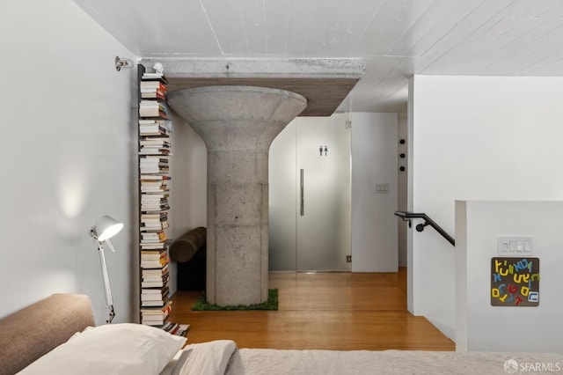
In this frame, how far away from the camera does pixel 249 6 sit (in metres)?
2.77

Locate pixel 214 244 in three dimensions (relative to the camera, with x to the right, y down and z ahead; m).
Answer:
(-0.74, 0.62, 4.65)

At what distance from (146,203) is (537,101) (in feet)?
13.4

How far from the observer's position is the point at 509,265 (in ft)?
9.16

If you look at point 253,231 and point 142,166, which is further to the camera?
point 253,231

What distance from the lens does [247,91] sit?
4.38 meters

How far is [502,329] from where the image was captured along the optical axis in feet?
9.24

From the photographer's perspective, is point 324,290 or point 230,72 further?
point 324,290

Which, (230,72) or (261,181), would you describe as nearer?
(230,72)

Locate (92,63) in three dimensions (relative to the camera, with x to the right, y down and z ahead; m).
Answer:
(-1.31, -0.86, 2.94)

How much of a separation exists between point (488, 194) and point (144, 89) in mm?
3561

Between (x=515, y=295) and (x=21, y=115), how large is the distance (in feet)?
10.2

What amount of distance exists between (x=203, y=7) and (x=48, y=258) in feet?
5.96

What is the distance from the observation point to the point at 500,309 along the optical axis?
9.24 feet

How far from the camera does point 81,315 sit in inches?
85.5

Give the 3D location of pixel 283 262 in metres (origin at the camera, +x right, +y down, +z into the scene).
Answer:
(0.03, 1.17, 6.59)

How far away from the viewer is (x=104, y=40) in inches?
123

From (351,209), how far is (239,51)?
3.58 meters

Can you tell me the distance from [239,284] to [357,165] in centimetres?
299

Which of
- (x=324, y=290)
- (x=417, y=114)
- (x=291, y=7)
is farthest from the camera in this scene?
(x=324, y=290)

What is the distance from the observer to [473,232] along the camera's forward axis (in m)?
2.80

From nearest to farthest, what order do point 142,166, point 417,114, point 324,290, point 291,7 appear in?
point 291,7 < point 142,166 < point 417,114 < point 324,290

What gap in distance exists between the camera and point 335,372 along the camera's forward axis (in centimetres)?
172
